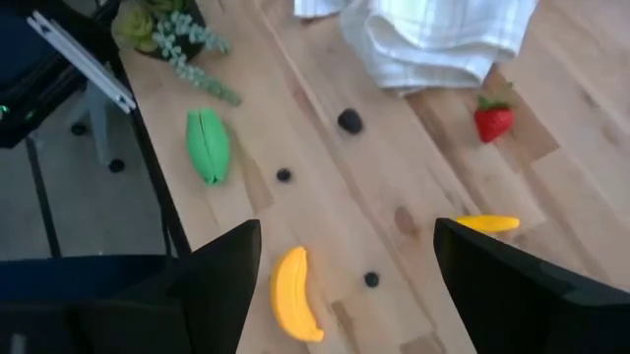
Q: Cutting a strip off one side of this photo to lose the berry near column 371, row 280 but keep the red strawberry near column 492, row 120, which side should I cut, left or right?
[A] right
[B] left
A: B
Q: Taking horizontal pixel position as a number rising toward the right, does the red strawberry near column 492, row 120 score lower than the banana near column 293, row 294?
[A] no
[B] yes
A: A
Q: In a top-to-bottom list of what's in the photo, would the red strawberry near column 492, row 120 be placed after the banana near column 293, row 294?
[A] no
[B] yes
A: A
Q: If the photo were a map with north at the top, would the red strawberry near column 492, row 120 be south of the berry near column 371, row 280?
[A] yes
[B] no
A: B
